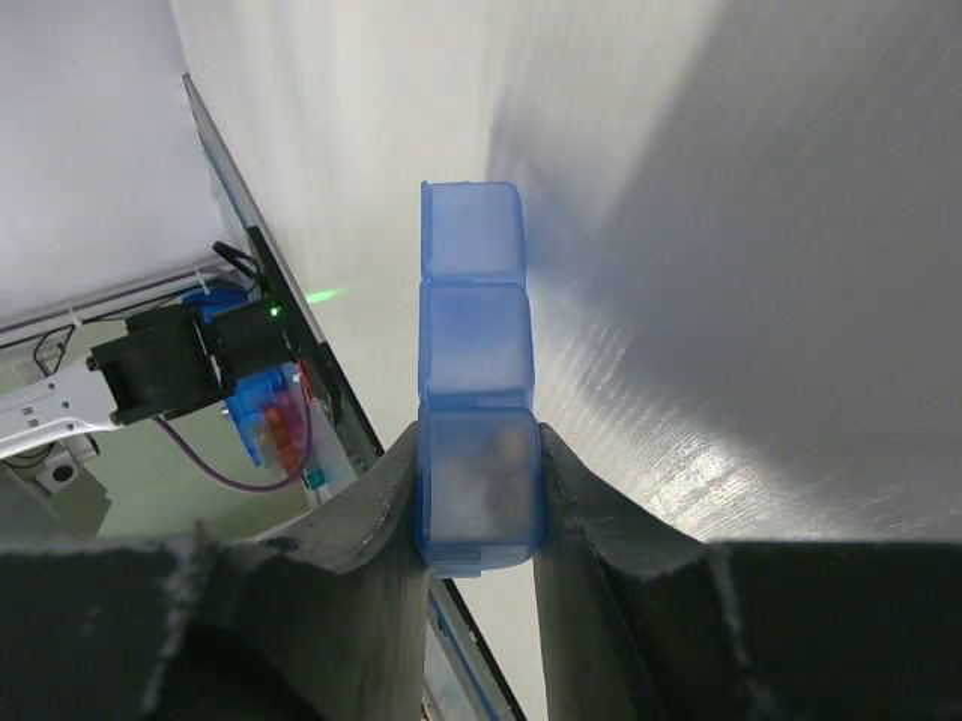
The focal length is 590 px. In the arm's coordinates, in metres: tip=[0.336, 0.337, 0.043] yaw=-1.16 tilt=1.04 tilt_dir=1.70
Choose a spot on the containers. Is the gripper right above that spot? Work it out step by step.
Containers: pixel (475, 376)
Where the gripper would land: (573, 391)
Gap right in the picture ≈ 0.018 m (as if seen from straight overhead; perspective puts the point's pixel left of the landing spot)
Gap up in the picture ≈ 0.034 m
Picture right, in the arm's axes = (cos(yaw), sin(yaw)) = (cos(-1.16), sin(-1.16)) = (0.399, -0.917)
Picture up, in the arm's axes = (-sin(yaw), cos(yaw)) = (0.917, 0.399)
Move = gap right · picture right + gap up · picture up = 0.018 · (0.399, -0.917) + 0.034 · (0.917, 0.399) = (0.038, -0.003) m
Target = tip + move = (0.336, 0.337) + (0.038, -0.003) = (0.374, 0.334) m
Length of the move = √(0.038² + (-0.003)²) = 0.038 m
Lined up (within 0.02 m)? 0.038 ≥ 0.02, so no
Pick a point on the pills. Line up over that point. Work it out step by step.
Pills: pixel (490, 478)
Where the gripper would land: (573, 391)
Gap right in the picture ≈ 0.033 m (as if seen from straight overhead; perspective puts the point's pixel left of the landing spot)
Gap up in the picture ≈ 0.024 m (as if seen from straight overhead; perspective puts the point's pixel below the landing spot)
Picture right, in the arm's axes = (cos(yaw), sin(yaw)) = (cos(-1.16), sin(-1.16)) = (0.399, -0.917)
Picture up, in the arm's axes = (-sin(yaw), cos(yaw)) = (0.917, 0.399)
Move = gap right · picture right + gap up · picture up = 0.033 · (0.399, -0.917) + 0.024 · (0.917, 0.399) = (0.035, -0.021) m
Target = tip + move = (0.336, 0.337) + (0.035, -0.021) = (0.371, 0.316) m
Length of the move = √(0.035² + (-0.021)²) = 0.041 m
Lined up already (within 0.02 m)? 0.041 ≥ 0.02, so no
